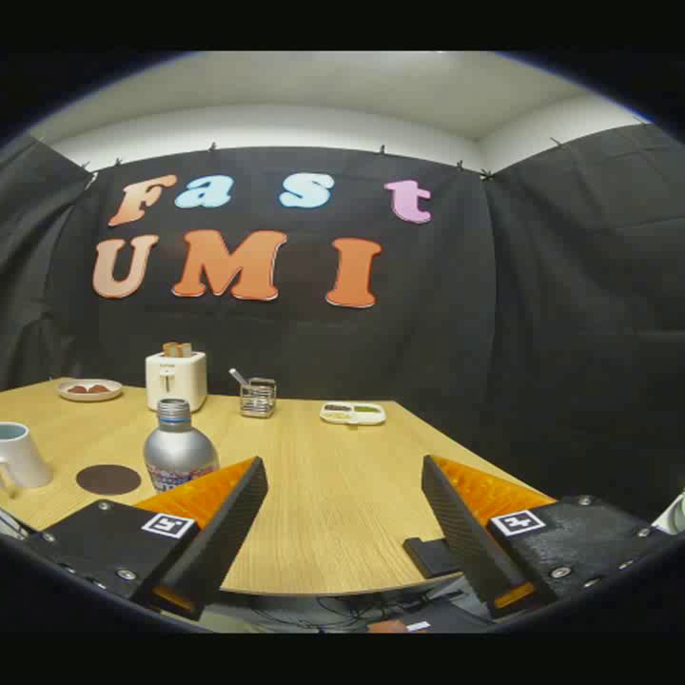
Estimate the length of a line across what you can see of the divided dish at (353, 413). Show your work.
Physical span: about 17.3 cm
Edges: (320, 413), (385, 413)
Span in pixels = 385 - 320 = 65 px
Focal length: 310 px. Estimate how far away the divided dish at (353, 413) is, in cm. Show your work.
Depth = focal length * physical span / span in pixels = 310 * 17.3 / 65 = 82.5 cm
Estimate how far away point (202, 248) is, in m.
0.936
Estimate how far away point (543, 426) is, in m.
0.720
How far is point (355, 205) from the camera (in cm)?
95.0
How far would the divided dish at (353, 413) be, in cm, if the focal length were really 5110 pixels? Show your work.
Depth = focal length * physical span / span in pixels = 5110 * 17.3 / 65 = 1360.0 cm
